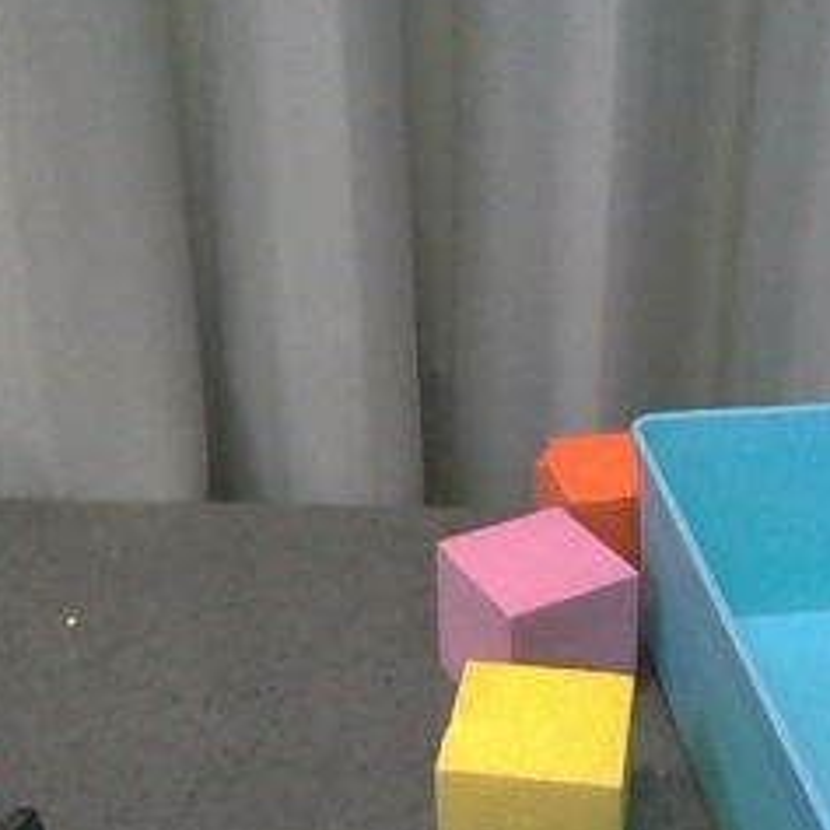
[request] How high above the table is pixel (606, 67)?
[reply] Relative to the table, the height of pixel (606, 67) is 21.1 centimetres.
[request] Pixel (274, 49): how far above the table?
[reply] Measured up from the table, pixel (274, 49) is at 22.1 centimetres.
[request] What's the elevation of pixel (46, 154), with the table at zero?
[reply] Relative to the table, the height of pixel (46, 154) is 17.9 centimetres.
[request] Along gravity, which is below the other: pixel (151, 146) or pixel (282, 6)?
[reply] The one that's lower is pixel (151, 146).
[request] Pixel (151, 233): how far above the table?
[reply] Relative to the table, the height of pixel (151, 233) is 13.7 centimetres.
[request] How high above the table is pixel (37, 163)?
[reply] Relative to the table, the height of pixel (37, 163) is 17.6 centimetres.
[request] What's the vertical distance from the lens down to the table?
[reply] The lens's height over the table is 34.8 centimetres.
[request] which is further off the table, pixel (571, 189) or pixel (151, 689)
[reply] Of pixel (571, 189) and pixel (151, 689), pixel (571, 189) is higher.
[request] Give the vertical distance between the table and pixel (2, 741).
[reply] Measured up from the table, pixel (2, 741) is at 0.0 centimetres.
